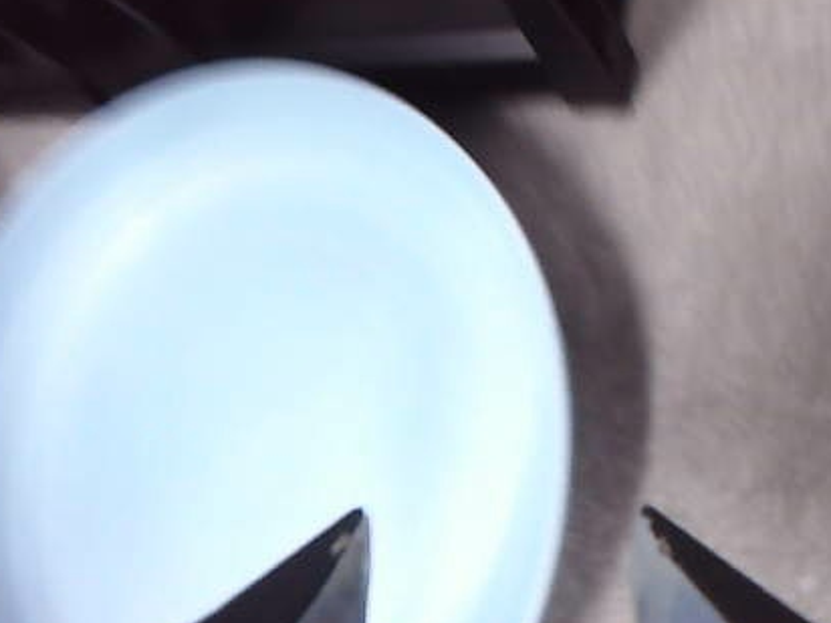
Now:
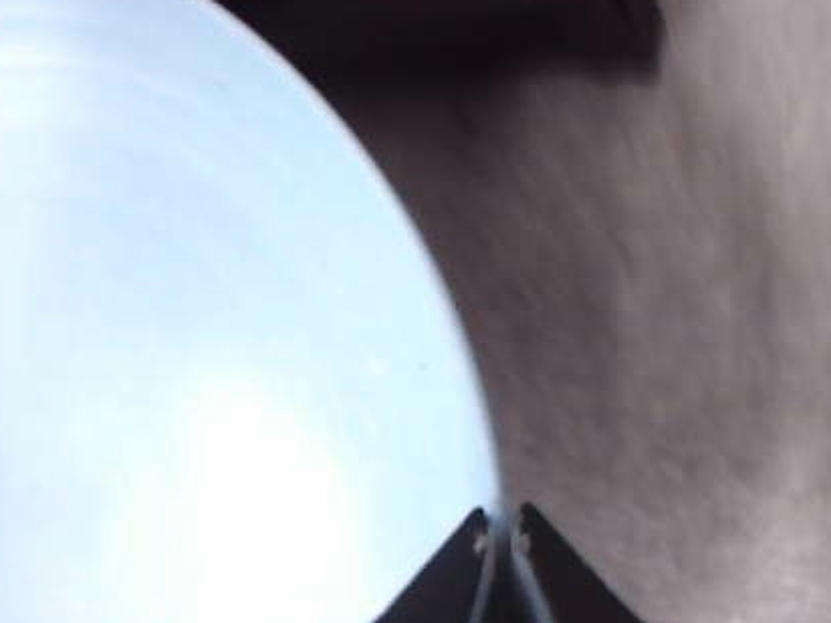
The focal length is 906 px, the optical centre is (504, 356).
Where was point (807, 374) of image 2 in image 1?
[759, 380]
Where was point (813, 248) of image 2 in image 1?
[767, 267]
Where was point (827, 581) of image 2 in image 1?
[774, 573]
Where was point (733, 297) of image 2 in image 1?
[693, 309]
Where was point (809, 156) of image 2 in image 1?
[766, 185]
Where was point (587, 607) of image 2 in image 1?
on the gripper
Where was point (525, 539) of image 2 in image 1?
on the gripper
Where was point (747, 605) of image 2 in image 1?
hidden
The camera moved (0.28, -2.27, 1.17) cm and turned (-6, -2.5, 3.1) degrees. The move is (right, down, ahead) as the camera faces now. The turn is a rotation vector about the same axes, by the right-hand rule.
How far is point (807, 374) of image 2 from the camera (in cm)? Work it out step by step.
Match in image 1: (759, 380)
Lens distortion: small
With the camera's turn undone = (759, 380) rotated by (6, 2.5, -3.1) degrees = (802, 270)
Parallax in y = 270 - 374 = -104 px
Pixels from centre = 270 - 356 = -86 px
Depth = (focal length * move down - pixels from centre * move ahead) / parallax = (906 * (-2.27) - (-86) * 1.17) / (-104) = (-2056.62 - (-100.62)) / (-104) = -1956 / (-104) = 18.8 cm
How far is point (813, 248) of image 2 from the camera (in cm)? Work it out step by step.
Match in image 1: (767, 267)
Lens distortion: small
With the camera's turn undone = (767, 267) rotated by (6, 2.5, -3.1) degrees = (807, 152)
Parallax in y = 152 - 248 = -96 px
Pixels from centre = 152 - 356 = -204 px
Depth = (focal length * move down - pixels from centre * move ahead) / parallax = (906 * (-2.27) - (-204) * 1.17) / (-96) = (-2056.62 - (-238.68)) / (-96) = -1817.94 / (-96) = 18.9 cm
